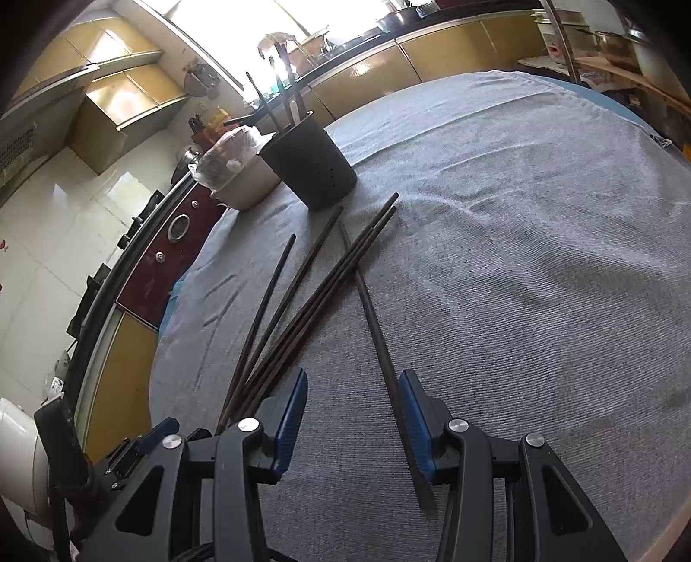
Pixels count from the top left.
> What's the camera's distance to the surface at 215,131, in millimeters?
The depth is 1285 millimeters.
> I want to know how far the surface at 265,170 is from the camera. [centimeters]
I'd say 45.5 centimeters.
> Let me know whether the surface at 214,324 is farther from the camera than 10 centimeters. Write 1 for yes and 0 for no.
1
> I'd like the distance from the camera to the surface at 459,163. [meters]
0.210 meters from the camera.
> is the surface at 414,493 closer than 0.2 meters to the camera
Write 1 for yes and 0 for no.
1
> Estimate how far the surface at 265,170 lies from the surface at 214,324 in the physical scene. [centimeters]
Looks like 32.3 centimeters.
